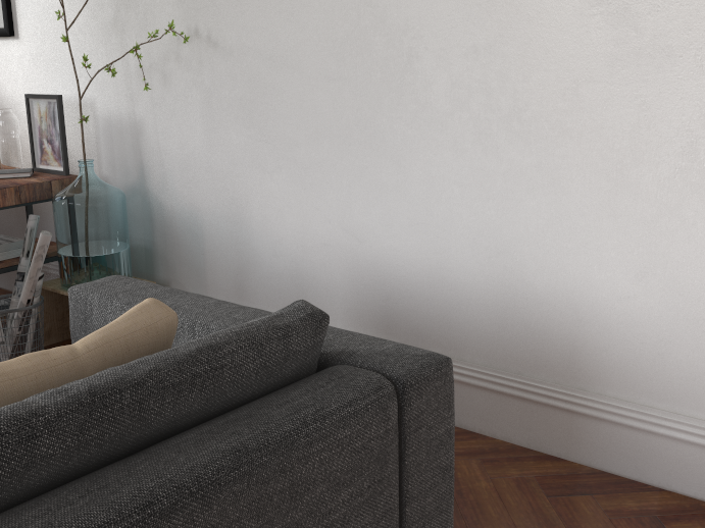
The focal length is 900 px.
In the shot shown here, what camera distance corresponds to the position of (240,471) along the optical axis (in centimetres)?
155

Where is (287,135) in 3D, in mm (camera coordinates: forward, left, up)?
(3454, 251, 495)

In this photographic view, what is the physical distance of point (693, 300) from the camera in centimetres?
260

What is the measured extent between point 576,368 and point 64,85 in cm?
280

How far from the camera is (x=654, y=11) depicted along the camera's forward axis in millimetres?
2504

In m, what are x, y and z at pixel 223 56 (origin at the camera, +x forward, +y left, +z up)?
(3.58, 0.51, 0.83)

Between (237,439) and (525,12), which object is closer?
(237,439)

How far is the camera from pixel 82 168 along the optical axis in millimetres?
3833

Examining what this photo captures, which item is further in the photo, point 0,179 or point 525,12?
point 0,179

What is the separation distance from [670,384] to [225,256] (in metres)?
1.88

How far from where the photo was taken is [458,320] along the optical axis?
3.13 metres

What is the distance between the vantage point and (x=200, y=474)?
150 cm

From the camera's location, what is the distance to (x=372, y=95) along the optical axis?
3158 mm

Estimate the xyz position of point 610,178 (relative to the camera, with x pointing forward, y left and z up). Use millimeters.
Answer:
(2683, -751, 249)

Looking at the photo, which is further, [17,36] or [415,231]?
[17,36]

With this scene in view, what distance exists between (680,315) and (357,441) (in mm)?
1268

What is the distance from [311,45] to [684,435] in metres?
1.81

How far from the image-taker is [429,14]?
9.67ft

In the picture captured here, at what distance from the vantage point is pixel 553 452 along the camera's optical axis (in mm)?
2982

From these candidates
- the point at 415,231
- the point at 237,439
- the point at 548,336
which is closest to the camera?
the point at 237,439

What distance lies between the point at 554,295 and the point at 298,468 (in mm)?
1445

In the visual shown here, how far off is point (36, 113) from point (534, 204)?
2501 mm

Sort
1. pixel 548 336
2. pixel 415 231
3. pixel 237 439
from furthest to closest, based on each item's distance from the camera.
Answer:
pixel 415 231 → pixel 548 336 → pixel 237 439
